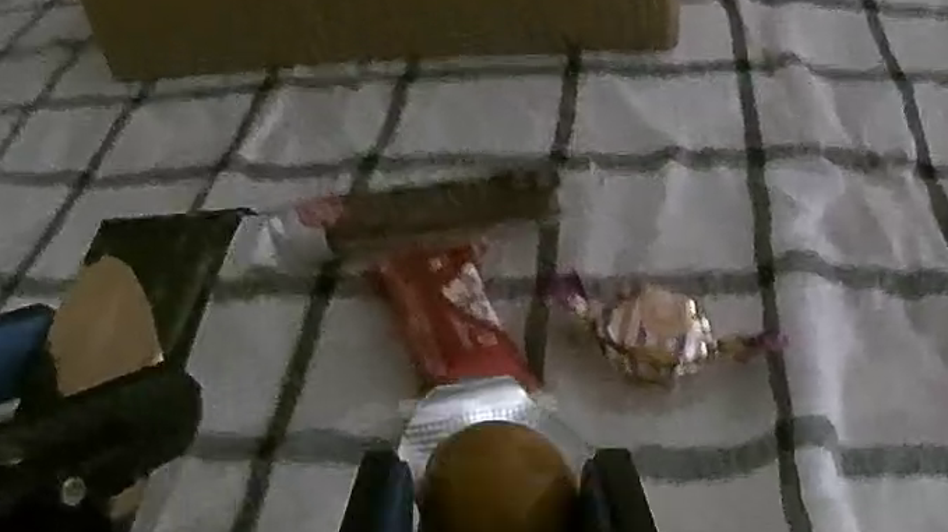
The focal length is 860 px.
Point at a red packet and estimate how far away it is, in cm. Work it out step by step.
Location: (454, 337)
Opposite edges: (405, 346), (493, 308)
Span in pixels = sqrt((493 - 405)^2 + (346 - 308)^2) = 96 px
Actual span ≈ 2.2 cm
Depth = focal length * actual span / span in pixels = 860 * 2.2 / 96 = 19.7 cm
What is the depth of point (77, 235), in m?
0.27
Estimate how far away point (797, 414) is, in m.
0.18
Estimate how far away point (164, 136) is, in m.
0.30
